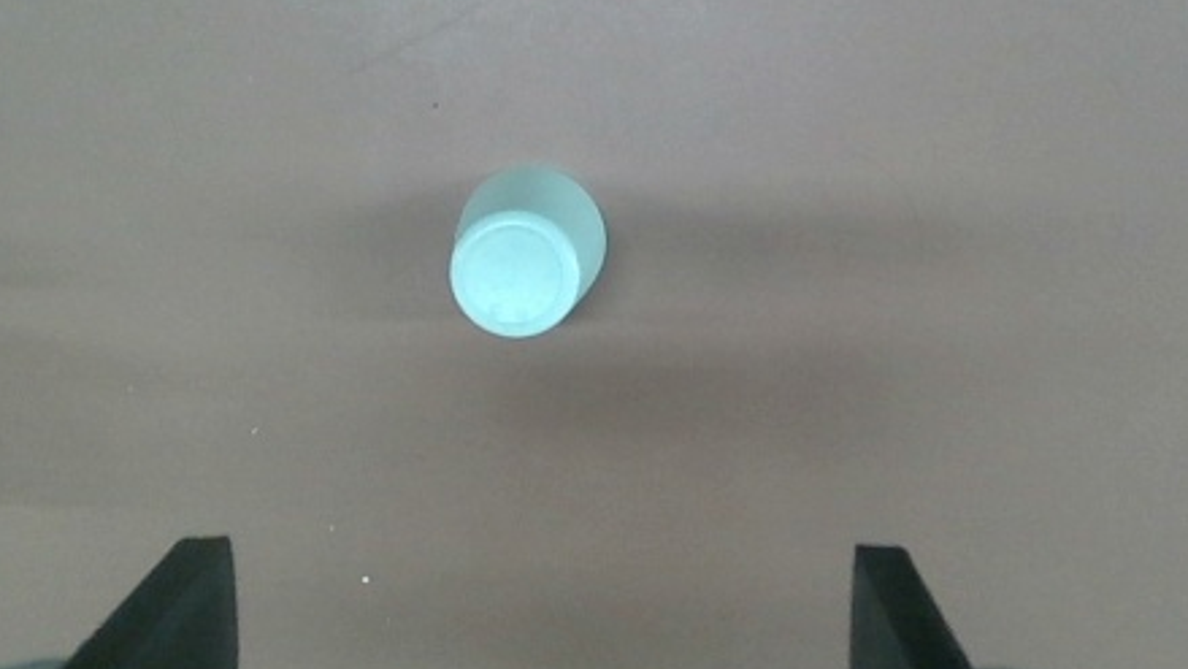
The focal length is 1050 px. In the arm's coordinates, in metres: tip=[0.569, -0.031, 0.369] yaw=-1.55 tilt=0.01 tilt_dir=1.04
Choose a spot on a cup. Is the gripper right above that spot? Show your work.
Cup: at (523, 253)
Going straight down, the gripper lands at: (603, 232)
Error right in the image ≈ -0.032 m
Error up in the image ≈ 0.002 m
Image right, in the arm's axes = (cos(yaw), sin(yaw)) = (cos(-1.55), sin(-1.55)) = (0.021, -1.000)
Image up, in the arm's axes = (-sin(yaw), cos(yaw)) = (1.000, 0.021)
Move = error right × image right + error up × image up = -0.032 × (0.021, -1.000) + 0.002 × (1.000, 0.021) = (0.001, 0.032) m
Goal = tip + move = (0.569, -0.031) + (0.001, 0.032) = (0.570, 0.001) m
Length of the move = √(0.001² + 0.032²) = 0.032 m
Lined up (within 0.02 m)? 0.032 ≥ 0.02, so no
